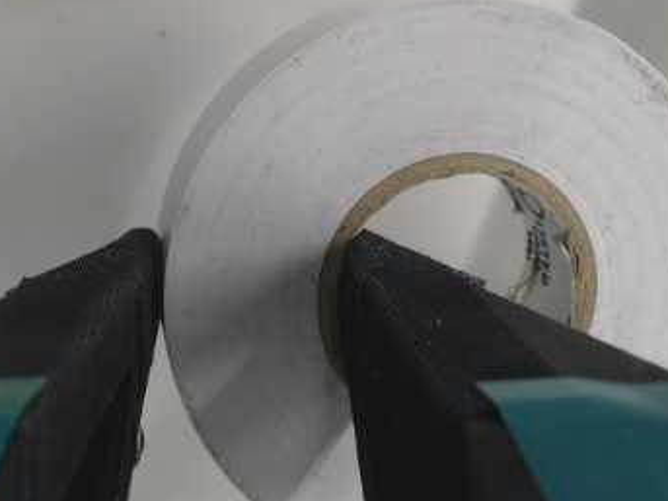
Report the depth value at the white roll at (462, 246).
200 mm.
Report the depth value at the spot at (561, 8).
215 mm.
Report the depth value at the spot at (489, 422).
83 mm.
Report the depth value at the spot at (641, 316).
145 mm.
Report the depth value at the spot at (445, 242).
199 mm.
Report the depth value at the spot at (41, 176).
198 mm.
